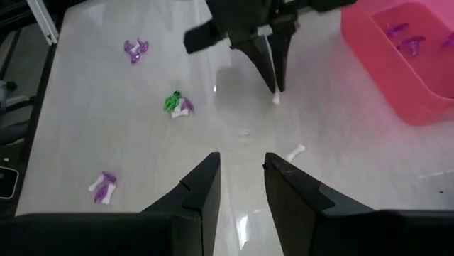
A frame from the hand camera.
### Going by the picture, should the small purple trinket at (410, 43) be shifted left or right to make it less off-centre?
Left

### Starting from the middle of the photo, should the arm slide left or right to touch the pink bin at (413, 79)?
Right

